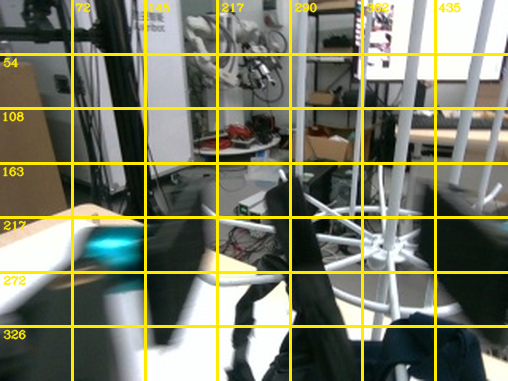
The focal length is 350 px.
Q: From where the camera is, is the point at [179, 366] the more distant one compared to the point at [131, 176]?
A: no
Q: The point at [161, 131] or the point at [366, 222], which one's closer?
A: the point at [366, 222]
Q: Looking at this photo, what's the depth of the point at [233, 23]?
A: 10.0 feet
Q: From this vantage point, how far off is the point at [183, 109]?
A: 8.6 feet
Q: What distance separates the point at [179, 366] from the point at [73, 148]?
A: 7.4 feet
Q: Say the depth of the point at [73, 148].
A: 7.5 feet
